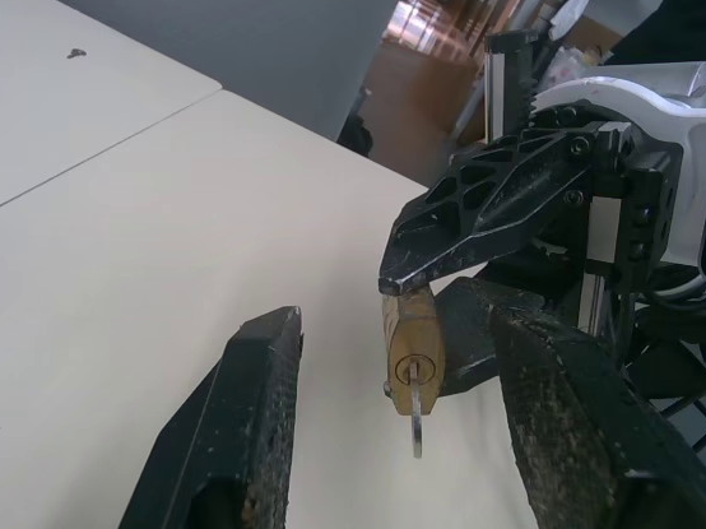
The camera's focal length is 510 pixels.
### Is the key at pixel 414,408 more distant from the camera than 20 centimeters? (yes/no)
no

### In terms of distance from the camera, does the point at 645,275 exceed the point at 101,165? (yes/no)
no

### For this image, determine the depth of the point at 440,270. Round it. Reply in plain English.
Measured from the camera, the point at 440,270 is 10 centimeters away.

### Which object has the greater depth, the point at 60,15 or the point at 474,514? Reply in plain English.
Between the point at 60,15 and the point at 474,514, the one lying at greater depth is the point at 60,15.

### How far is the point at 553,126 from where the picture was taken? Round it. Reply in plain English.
From the viewpoint of this photo, the point at 553,126 is 15 centimeters away.

